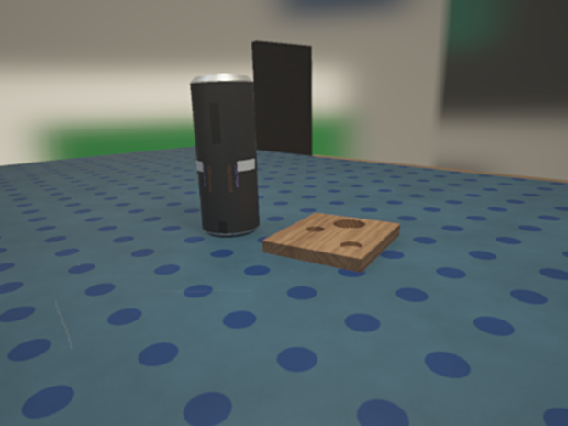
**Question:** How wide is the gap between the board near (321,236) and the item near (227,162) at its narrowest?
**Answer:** 0.03 m

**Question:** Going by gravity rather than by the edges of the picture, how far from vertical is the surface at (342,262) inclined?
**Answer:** 0°

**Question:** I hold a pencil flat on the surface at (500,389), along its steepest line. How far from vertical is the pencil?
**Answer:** 90°

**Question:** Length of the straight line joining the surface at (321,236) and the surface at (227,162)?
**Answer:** 0.10 m

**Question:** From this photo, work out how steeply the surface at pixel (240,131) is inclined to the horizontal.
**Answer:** 90°

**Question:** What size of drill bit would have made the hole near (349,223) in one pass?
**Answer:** 0.03 m

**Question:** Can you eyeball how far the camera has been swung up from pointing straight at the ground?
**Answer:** 75°

